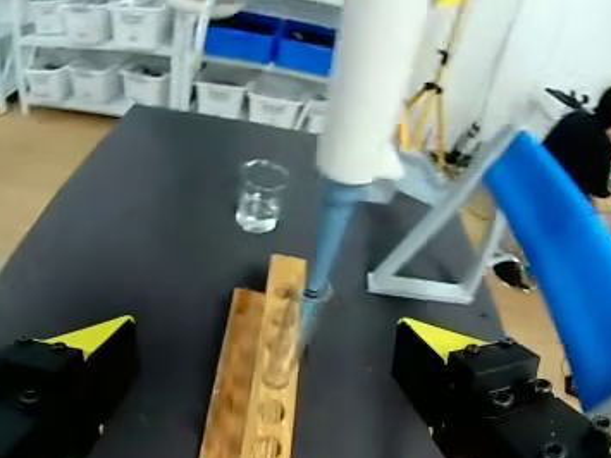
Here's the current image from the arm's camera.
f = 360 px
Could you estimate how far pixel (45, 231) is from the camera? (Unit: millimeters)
About 406mm
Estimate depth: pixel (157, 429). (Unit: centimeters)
About 29cm
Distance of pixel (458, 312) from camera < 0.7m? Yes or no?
Yes
